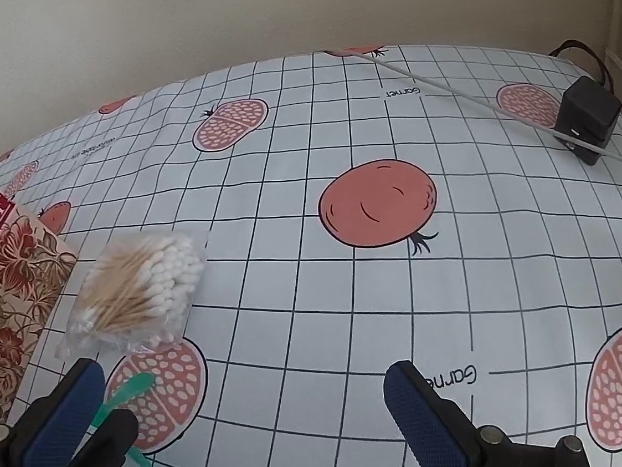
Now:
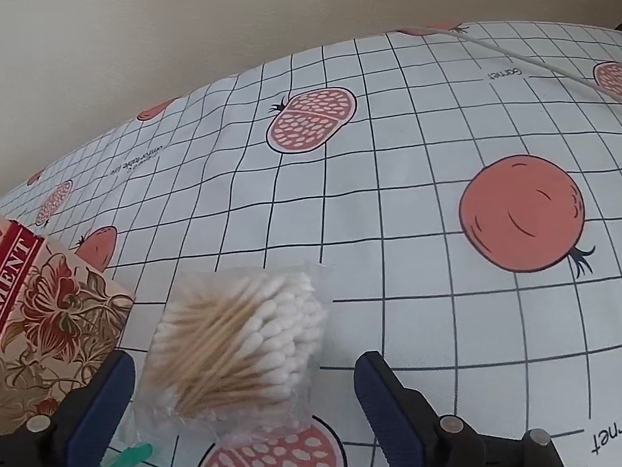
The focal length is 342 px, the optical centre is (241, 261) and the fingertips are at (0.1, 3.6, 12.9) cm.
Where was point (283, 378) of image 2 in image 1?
[160, 301]
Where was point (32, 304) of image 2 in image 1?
[1, 252]
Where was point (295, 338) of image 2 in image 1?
[174, 277]
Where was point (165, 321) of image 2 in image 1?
[95, 267]
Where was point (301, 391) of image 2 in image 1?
[175, 315]
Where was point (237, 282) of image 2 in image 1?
[143, 239]
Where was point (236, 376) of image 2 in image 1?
[132, 303]
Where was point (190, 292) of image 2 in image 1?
[114, 248]
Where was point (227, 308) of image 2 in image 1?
[133, 257]
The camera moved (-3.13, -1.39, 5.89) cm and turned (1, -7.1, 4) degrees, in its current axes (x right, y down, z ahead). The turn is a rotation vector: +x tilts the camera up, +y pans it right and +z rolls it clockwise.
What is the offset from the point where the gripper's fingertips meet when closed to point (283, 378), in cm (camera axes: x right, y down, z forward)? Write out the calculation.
Match in image 1: (160, 301)
Lens distortion: small
Corrected for the turn = (160, 301) rotated by (-1, 7.1, -4) degrees = (207, 310)
Shift in x = 207 − 283 = -76 px
Pixels from centre = 207 − 241 = -34 px
Depth = (focal length × move right − pixels from centre × move ahead) ÷ shift = (342 × (-3.13) − (-34) × 5.89) ÷ (-76) = (-1070.46 − (-200.26)) ÷ (-76) = -870.2 ÷ (-76) = 11.5 cm
Right of the camera ≈ 1.5 cm
Down from the camera ≈ 4.1 cm
Offset = (right, down, depth) − fingertips = (1.5, 4.1, 11.5) − (0.1, 3.6, 12.9) = (1.4, 0.5, -1.4) cm
Between the fingers? yes
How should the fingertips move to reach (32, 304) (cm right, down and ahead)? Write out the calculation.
Match in image 1: (1, 252)
Lens distortion: too large to triangulate
Depth ≈ 14.6 cm
Right of the camera ≈ -10.4 cm
Down from the camera ≈ 2.1 cm
Offset = (right, down, depth) − fingertips = (-10.4, 2.1, 14.6) − (0.1, 3.6, 12.9) = (-10.5, -1.5, 1.7) cm
Between the fingers? no
